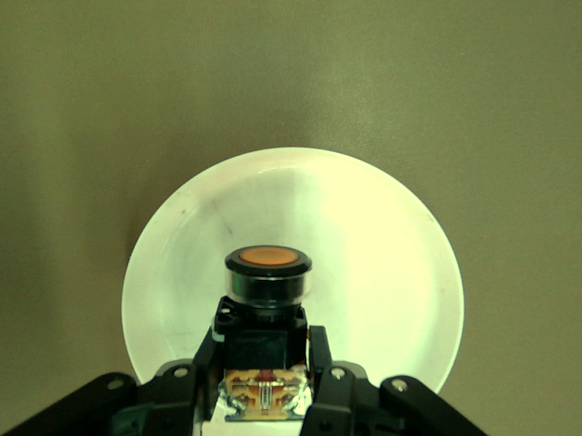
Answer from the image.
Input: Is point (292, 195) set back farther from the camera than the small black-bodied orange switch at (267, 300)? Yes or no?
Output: Yes.
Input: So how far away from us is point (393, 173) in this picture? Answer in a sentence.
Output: I'd estimate 7.7 inches.
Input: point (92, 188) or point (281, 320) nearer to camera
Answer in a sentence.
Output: That's point (281, 320).
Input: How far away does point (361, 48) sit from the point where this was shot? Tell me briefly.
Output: Approximately 7.3 inches.
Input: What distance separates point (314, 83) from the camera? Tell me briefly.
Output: Approximately 7.4 inches.
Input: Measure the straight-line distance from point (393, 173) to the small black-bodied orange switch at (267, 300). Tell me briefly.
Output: Straight line: 4.2 inches.
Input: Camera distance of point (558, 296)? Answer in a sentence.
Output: It's 8.2 inches away.
